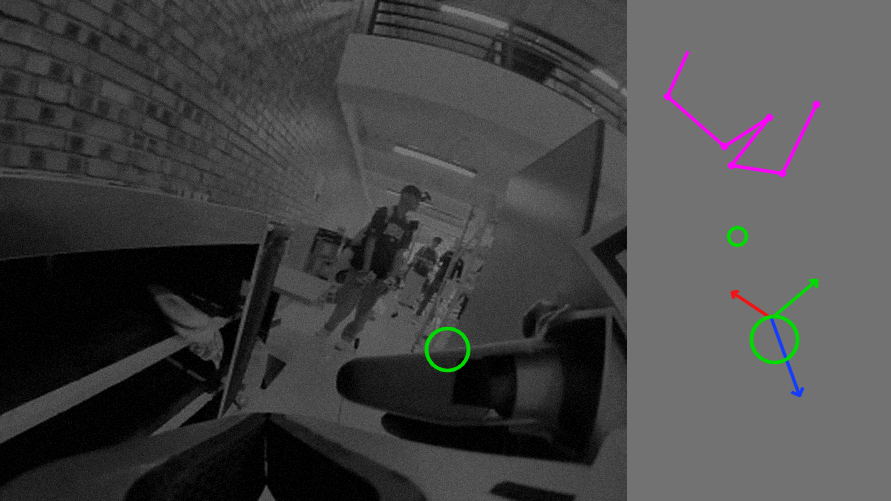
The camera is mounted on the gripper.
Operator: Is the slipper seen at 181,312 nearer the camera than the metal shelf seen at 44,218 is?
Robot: No
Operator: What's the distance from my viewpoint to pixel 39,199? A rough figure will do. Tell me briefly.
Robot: 15cm from the camera.
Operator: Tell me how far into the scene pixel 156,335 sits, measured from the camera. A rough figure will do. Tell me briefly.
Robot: The depth is 45cm.
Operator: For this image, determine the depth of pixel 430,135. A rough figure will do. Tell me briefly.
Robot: It's roughly 342cm from the lens.
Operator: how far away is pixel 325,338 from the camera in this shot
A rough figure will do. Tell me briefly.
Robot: I'd estimate 268cm.
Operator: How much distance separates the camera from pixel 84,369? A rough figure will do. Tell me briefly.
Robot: It's roughly 27cm from the lens.
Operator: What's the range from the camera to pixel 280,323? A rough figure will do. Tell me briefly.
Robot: Looks like 260cm.
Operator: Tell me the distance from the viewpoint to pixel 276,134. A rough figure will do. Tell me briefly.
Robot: Maybe 161cm.
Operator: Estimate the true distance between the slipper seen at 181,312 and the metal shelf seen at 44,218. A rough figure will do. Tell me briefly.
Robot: Around 41cm, point to point.
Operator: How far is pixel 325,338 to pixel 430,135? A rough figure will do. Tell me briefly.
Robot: ~305cm
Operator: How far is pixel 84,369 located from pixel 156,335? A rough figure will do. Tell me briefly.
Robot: Looks like 18cm.
